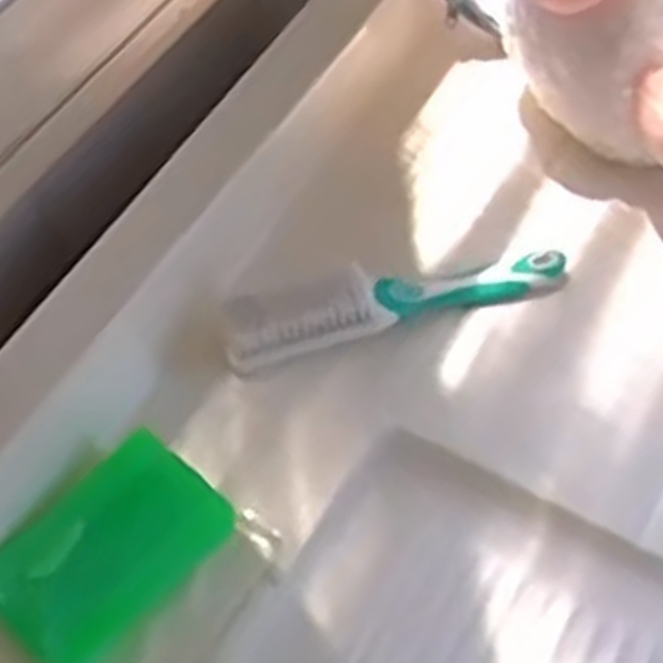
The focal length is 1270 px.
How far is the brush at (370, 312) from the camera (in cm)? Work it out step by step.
Opposite edges: (224, 345), (562, 252)
Real size parallel to the image plane ≈ 18.4 cm
Size in pixels = √((562 - 224)² + (345 - 252)²) = 351 px
Distance = focal length · real size / size in pixels = 1270 · 18.4 / 351 = 66.6 cm
